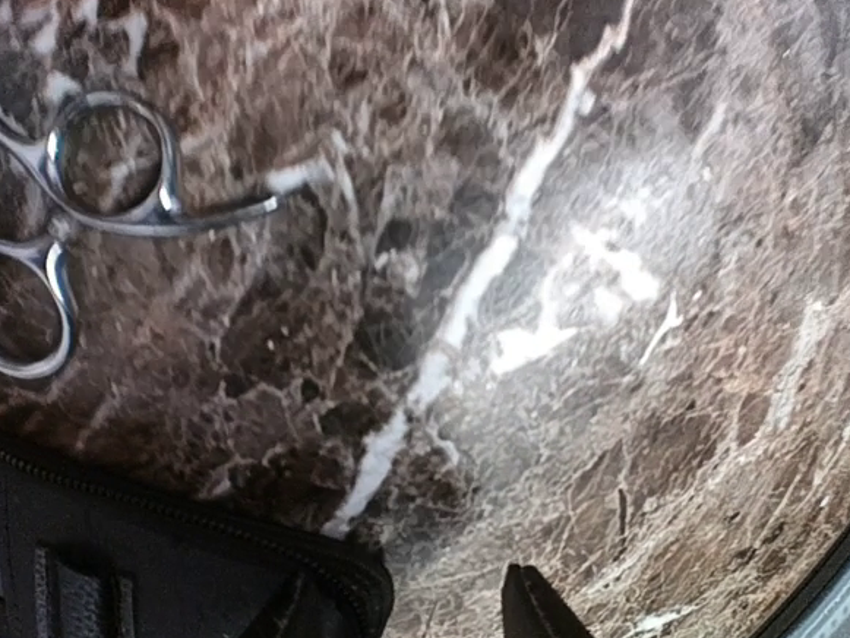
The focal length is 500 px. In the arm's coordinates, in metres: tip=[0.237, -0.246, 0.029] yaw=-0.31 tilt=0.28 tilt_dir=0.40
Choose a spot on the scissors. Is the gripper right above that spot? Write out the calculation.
Scissors: at (160, 214)
Spot straight below the gripper: (400, 548)
Gap right in the picture: about -0.042 m
Gap up in the picture: about 0.075 m
Picture right, in the arm's axes = (cos(yaw), sin(yaw)) = (cos(-0.31), sin(-0.31)) = (0.952, -0.305)
Picture up, in the arm's axes = (-sin(yaw), cos(yaw)) = (0.305, 0.952)
Move = gap right * picture right + gap up * picture up = -0.042 * (0.952, -0.305) + 0.075 * (0.305, 0.952) = (-0.017, 0.084) m
New position = tip + move = (0.237, -0.246) + (-0.017, 0.084) = (0.220, -0.162) m
Distance to move = sqrt((-0.017)^2 + 0.084^2) = 0.086 m
Lined up (within 0.02 m)? 0.086 >= 0.02, so no
